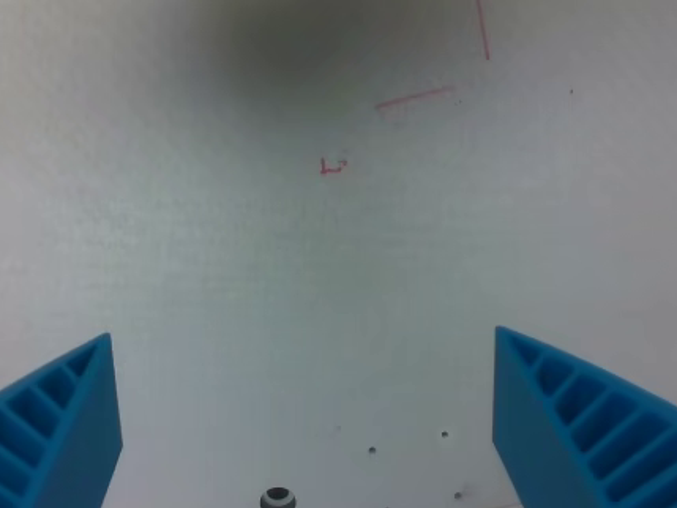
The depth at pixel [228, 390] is 0.42 metres.
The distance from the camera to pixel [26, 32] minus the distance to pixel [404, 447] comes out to -0.07 metres.
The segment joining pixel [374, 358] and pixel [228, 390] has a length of 0.07 metres.
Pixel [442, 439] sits 0.43 metres from the camera.
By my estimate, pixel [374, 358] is 0.42 metres from the camera.
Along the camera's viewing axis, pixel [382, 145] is 0.39 metres out.
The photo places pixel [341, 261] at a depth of 0.40 metres.
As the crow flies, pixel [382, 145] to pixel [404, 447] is 0.14 metres.
